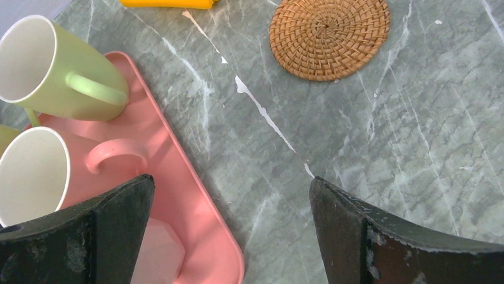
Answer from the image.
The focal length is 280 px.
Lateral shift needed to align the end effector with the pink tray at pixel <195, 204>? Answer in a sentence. My estimate is 0.039 m to the left.
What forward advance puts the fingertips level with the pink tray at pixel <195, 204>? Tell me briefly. Still 0.046 m.
